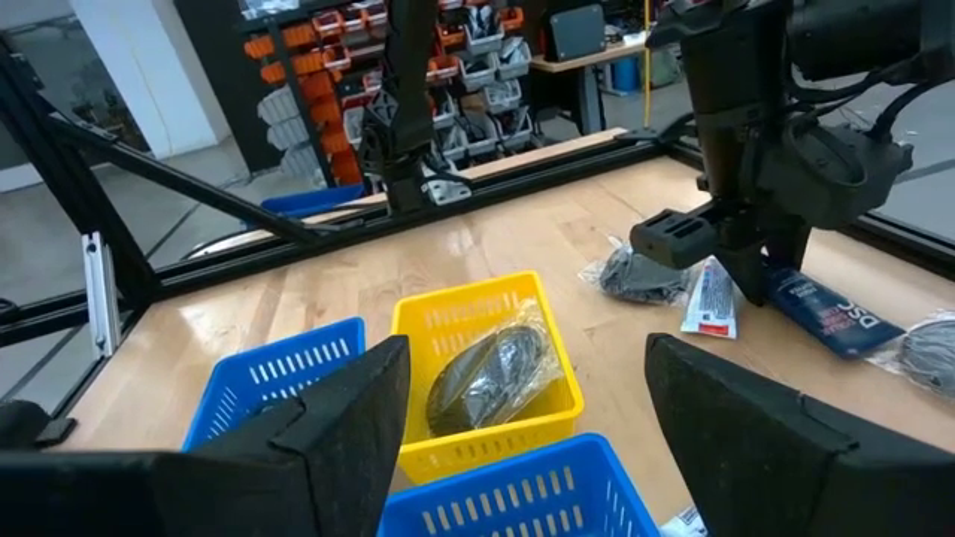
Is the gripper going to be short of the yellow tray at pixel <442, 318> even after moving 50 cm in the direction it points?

No

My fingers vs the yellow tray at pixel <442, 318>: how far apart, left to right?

Left 1.6 in

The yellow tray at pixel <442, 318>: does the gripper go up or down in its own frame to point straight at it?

Down

